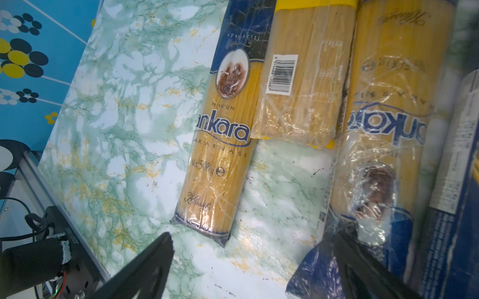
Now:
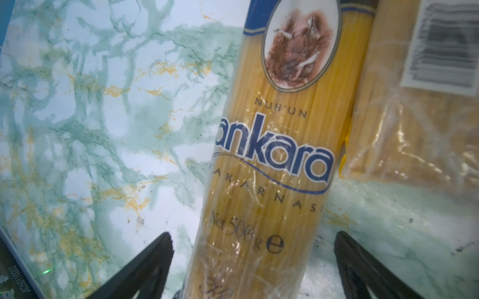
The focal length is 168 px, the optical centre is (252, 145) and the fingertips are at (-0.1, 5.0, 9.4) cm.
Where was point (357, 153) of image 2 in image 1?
[255, 124]
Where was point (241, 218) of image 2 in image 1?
[204, 160]
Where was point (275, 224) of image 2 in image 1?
[220, 161]
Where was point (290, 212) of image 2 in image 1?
[228, 155]
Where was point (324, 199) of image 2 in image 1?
[245, 150]
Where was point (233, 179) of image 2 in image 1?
[202, 142]
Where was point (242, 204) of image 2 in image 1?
[205, 153]
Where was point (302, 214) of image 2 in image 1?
[234, 157]
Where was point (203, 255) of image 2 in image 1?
[186, 182]
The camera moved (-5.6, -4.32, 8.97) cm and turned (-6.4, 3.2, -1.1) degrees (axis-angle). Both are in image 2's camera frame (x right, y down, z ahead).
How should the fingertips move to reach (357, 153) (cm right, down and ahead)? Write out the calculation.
Same point in image 1: (255, 124)
Lens distortion: small
With the camera's turn undone = (255, 124) rotated by (6.4, -3.2, 1.1) degrees = (246, 105)
Parallax in x = 246 − 357 = -111 px
Pixels from centre = 246 − 252 = -6 px
Depth = (focal length × move right − pixels from centre × move ahead) ÷ parallax = (168 × (-5.6) − (-6) × 8.97) ÷ (-111) = (-940.8 − (-53.82)) ÷ (-111) = -886.98 ÷ (-111) = 8.0 cm
Right of the camera = (x − centre x) × depth ÷ focal length = (357 − 252) × 8.0 ÷ 168 = 5.0 cm
Down from the camera = (y − centre y) × depth ÷ focal length = (153 − 145) × 8.0 ÷ 168 = 0.4 cm
Offset = (right, down, depth) − fingertips = (5.0, 0.4, 8.0) − (-0.1, 5.0, 9.4) = (5.1, -4.6, -1.4) cm
Between the fingers? no
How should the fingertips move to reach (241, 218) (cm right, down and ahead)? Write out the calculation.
Same point in image 1: (204, 160)
Lens distortion: small
With the camera's turn undone = (204, 160) rotated by (6.4, -3.2, 1.1) degrees = (194, 140)
Parallax in y = 140 − 218 = -78 px
Pixels from centre = 140 − 145 = -5 px
Depth = (focal length × move down − pixels from centre × move ahead) ÷ parallax = (168 × (-4.32) − (-5) × 8.97) ÷ (-78) = (-725.76 − (-44.85)) ÷ (-78) = -680.91 ÷ (-78) = 8.7 cm
Right of the camera ≈ -0.6 cm
Down from the camera ≈ 3.6 cm
Offset = (right, down, depth) − fingertips = (-0.6, 3.6, 8.7) − (-0.1, 5.0, 9.4) = (-0.5, -1.4, -0.7) cm
Between the fingers? maybe
